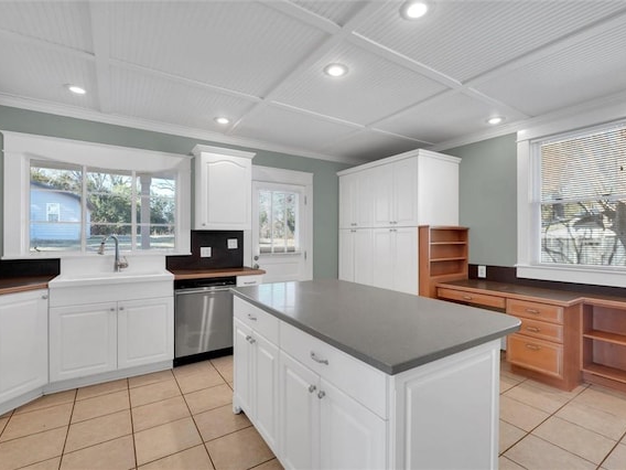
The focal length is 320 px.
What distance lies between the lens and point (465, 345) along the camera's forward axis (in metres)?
1.19

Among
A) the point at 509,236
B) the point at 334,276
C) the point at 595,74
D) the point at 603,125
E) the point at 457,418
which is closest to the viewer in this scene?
the point at 457,418

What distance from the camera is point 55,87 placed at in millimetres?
2695

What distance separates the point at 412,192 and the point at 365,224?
905 mm

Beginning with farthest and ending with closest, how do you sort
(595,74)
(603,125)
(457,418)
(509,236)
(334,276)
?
(334,276)
(509,236)
(603,125)
(595,74)
(457,418)

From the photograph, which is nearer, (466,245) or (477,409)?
(477,409)

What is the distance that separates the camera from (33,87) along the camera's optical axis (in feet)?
8.84

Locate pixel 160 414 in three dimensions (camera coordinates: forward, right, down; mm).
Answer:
(2365, -1118, 1317)

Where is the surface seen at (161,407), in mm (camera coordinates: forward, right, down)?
(2458, -1154, 1318)

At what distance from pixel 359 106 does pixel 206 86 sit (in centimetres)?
137

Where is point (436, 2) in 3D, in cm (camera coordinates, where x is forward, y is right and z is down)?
(164, 65, -121)

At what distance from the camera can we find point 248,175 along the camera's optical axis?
374 cm

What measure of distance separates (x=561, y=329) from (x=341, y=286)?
1924mm

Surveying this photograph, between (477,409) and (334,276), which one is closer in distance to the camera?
(477,409)

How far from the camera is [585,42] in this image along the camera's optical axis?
6.42ft

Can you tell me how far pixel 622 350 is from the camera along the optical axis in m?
2.73

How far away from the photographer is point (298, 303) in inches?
72.1

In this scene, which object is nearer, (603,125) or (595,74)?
(595,74)

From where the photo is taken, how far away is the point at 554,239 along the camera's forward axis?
3.21 meters

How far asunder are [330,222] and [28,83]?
354 cm

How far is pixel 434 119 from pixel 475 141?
0.83 meters

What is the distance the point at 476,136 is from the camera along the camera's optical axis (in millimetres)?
3742

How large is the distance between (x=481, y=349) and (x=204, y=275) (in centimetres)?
263
